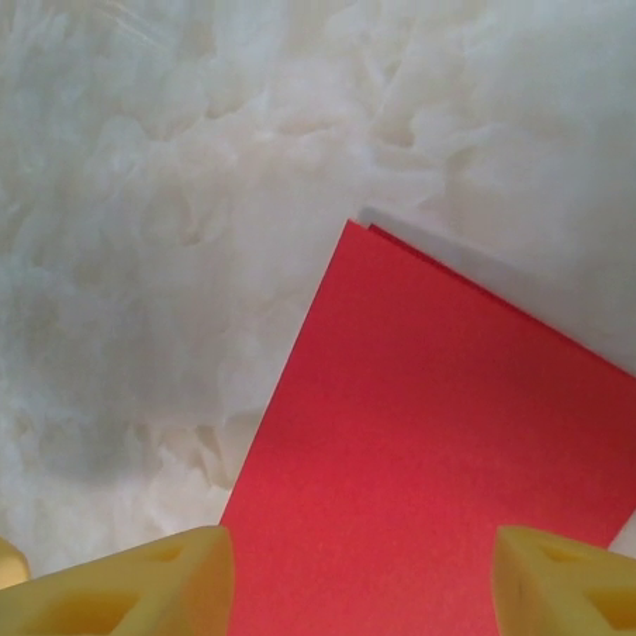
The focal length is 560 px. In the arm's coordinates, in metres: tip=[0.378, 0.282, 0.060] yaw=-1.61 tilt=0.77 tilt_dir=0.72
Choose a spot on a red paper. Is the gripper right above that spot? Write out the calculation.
Red paper: pixel (434, 418)
Spot straight below the gripper: (476, 501)
Error right in the image ≈ -0.011 m
Error up in the image ≈ 0.020 m
Image right, in the arm's axes = (cos(yaw), sin(yaw)) = (cos(-1.61), sin(-1.61)) = (-0.039, -0.999)
Image up, in the arm's axes = (-sin(yaw), cos(yaw)) = (0.999, -0.039)
Move = error right × image right + error up × image up = -0.011 × (-0.039, -0.999) + 0.020 × (0.999, -0.039) = (0.020, 0.010) m
New position = tip + move = (0.378, 0.282) + (0.020, 0.010) = (0.398, 0.292) m
Distance to move = √(0.020² + 0.010²) = 0.022 m
Lined up (within 0.02 m)? 0.022 ≥ 0.02, so no
